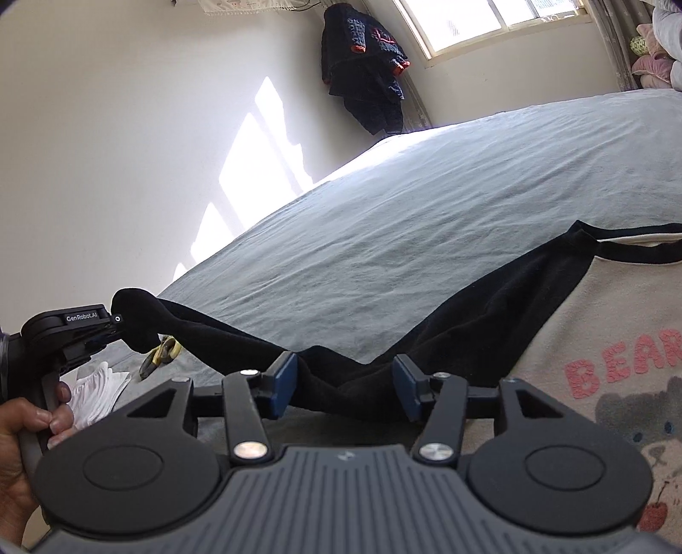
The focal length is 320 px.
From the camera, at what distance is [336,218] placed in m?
0.695

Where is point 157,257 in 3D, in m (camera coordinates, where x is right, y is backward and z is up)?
(-0.931, -1.389, 0.131)

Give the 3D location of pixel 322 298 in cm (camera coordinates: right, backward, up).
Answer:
(-2.5, -38.6, -1.8)

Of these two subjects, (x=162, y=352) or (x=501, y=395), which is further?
(x=162, y=352)

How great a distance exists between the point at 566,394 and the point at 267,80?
2.286 meters

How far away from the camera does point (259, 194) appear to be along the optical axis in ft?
5.920

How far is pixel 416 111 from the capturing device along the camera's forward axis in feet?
7.330

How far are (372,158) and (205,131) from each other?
3.267ft

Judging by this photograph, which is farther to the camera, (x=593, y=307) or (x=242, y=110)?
(x=242, y=110)

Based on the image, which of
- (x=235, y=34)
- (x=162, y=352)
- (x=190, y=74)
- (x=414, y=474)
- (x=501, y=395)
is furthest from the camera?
(x=235, y=34)

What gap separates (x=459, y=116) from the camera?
2.124 m

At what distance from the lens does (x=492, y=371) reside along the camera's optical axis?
6.86 inches

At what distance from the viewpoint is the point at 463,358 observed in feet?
0.618

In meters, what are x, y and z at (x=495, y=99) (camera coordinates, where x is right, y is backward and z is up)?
(1.117, -1.856, 1.351)

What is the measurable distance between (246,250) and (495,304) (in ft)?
2.422

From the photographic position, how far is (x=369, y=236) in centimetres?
49.3

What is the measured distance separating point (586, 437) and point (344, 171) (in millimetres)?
1331

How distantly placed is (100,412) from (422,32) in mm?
2872

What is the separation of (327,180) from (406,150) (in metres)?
0.343

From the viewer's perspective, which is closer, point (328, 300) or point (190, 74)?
point (328, 300)

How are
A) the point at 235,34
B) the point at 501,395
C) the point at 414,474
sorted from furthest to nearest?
the point at 235,34 → the point at 501,395 → the point at 414,474

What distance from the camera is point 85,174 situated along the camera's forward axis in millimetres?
1079

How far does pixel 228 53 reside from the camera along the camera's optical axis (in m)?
1.569
